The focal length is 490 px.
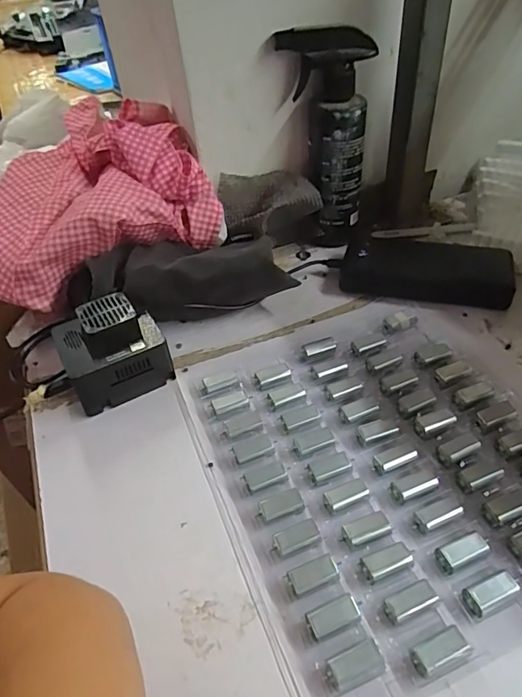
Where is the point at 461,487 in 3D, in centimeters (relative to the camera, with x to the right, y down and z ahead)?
(12.9, 8.9, 31.5)

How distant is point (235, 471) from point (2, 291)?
27.4cm

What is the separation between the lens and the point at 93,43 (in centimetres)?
127.9

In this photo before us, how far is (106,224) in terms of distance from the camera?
42.7 centimetres

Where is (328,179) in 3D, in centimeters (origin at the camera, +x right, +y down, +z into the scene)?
(6.8, -17.1, 49.2)

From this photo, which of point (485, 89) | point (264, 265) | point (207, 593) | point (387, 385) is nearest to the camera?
point (207, 593)

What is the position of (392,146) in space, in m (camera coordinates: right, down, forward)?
(0.141, -0.216, 0.523)

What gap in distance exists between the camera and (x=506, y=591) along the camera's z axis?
0.880ft

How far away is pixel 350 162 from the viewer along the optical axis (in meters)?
0.486

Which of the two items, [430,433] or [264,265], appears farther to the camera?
[264,265]

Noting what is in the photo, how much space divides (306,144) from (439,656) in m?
0.447

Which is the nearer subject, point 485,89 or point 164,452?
point 164,452

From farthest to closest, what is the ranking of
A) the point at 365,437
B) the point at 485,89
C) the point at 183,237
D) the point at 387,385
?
1. the point at 485,89
2. the point at 183,237
3. the point at 387,385
4. the point at 365,437

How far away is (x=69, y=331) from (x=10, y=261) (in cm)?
9.8

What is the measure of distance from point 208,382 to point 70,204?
0.724ft

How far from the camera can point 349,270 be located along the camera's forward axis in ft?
1.628

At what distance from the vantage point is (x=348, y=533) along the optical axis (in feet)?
0.974

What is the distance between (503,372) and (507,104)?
0.379m

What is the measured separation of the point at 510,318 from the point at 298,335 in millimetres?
191

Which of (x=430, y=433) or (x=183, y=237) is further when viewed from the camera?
(x=183, y=237)

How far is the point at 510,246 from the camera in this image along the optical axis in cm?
47.8

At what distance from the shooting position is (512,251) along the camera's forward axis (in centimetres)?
47.8

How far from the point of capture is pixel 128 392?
1.286 feet
